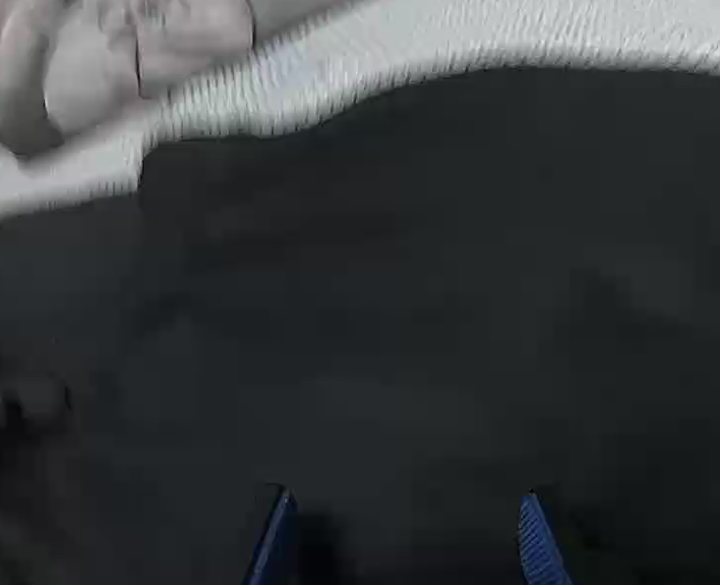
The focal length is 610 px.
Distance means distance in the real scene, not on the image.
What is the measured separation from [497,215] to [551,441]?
0.242 feet

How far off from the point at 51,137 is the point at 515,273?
534mm

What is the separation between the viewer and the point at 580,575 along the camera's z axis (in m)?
0.081

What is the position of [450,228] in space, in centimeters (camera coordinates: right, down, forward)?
(2.7, -1.9, 18.0)

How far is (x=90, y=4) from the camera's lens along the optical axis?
1.848 ft

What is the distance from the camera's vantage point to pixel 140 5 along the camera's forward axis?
0.540m

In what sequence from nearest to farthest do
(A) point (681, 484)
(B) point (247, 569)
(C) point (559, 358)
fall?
(B) point (247, 569)
(A) point (681, 484)
(C) point (559, 358)

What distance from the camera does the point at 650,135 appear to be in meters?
0.181

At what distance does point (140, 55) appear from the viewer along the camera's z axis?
506 mm

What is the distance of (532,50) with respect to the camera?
312mm

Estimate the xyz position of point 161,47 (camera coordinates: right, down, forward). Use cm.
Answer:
(-18.3, -22.6, 50.0)

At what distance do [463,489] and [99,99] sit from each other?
1.710ft

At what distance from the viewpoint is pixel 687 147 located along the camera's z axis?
17.4 centimetres

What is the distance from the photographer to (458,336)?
157mm

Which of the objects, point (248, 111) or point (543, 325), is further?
point (248, 111)

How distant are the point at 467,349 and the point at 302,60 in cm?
34.2

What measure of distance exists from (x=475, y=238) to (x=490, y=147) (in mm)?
40

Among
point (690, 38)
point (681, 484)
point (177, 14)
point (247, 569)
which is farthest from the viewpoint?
point (177, 14)

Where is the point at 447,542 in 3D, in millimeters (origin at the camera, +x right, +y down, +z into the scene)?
(19, 55, 125)

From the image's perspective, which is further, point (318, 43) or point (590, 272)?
point (318, 43)

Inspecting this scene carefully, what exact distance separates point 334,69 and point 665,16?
0.217 metres

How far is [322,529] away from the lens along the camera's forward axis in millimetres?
136

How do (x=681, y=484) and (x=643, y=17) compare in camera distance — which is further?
(x=643, y=17)
